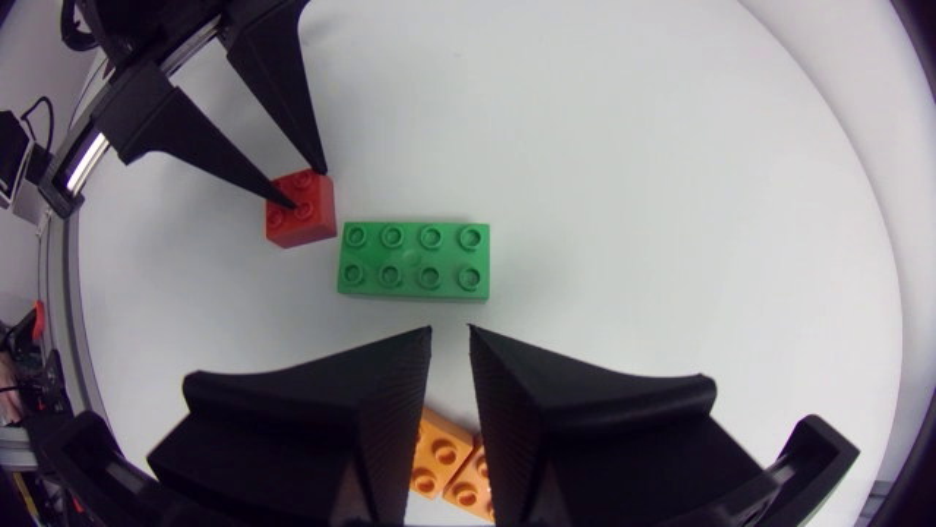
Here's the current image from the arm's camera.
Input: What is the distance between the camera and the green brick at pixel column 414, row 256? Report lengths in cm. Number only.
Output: 13.5
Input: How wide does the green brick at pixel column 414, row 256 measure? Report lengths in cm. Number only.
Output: 3.1
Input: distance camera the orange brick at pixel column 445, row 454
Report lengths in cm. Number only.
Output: 11.5
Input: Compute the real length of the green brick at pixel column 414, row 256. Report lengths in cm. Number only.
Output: 6.3
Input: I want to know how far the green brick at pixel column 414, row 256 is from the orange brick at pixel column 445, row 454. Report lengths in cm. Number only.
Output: 8.3
